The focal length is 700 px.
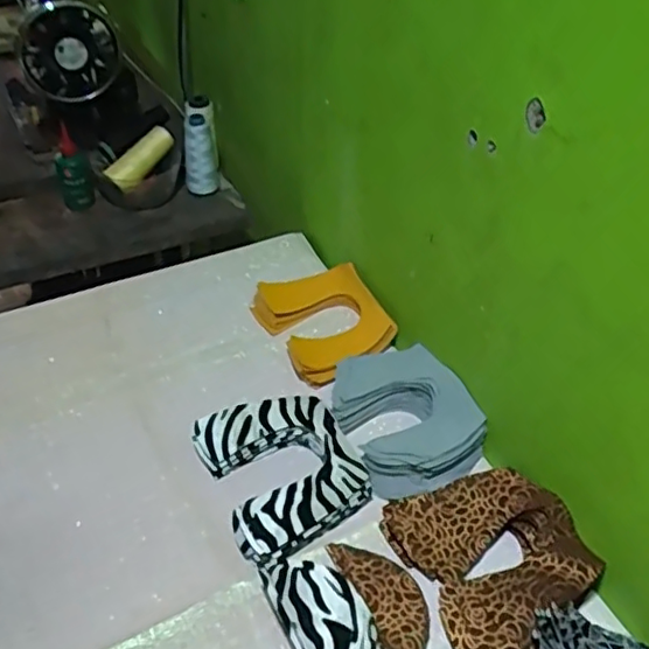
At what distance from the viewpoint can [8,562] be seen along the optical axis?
597 millimetres

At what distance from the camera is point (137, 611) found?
0.57 m

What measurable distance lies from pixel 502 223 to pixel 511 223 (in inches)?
0.45

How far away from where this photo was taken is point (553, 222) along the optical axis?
0.50m

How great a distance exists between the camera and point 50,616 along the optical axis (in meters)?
0.56

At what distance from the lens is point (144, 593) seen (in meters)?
0.58

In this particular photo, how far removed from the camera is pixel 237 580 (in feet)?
1.93

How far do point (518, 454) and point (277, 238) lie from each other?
1.369ft

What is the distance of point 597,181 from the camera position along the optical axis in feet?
1.50

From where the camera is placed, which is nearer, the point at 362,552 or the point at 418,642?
the point at 418,642

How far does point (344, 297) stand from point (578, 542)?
0.37 meters

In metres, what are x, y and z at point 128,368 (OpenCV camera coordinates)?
(-0.214, 0.048, 0.766)

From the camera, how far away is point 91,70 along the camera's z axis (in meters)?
0.94

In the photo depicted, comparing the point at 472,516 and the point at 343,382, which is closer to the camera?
the point at 472,516

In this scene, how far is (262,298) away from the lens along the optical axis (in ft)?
2.70

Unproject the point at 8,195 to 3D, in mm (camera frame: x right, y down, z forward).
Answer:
(-439, -179, 972)

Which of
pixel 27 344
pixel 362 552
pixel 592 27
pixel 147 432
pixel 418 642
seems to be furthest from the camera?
pixel 27 344

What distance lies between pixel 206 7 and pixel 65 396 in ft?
2.00

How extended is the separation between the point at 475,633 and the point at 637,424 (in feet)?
0.67

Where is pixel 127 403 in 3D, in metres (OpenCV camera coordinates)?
(-0.207, 0.083, 0.737)

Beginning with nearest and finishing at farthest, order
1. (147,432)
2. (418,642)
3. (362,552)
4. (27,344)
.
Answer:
(418,642) → (362,552) → (147,432) → (27,344)

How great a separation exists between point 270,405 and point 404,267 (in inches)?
7.81

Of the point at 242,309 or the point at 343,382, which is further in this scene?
the point at 242,309
